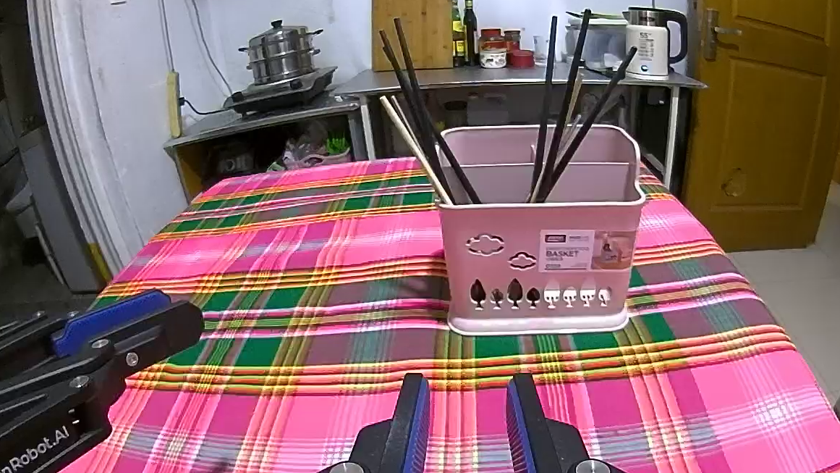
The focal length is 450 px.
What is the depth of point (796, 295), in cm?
142.3
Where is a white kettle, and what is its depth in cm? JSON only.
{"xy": [653, 60], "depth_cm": 119.3}
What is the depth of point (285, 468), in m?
0.256
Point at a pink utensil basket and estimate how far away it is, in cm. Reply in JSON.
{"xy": [548, 266], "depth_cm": 32.1}
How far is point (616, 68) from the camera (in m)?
1.319
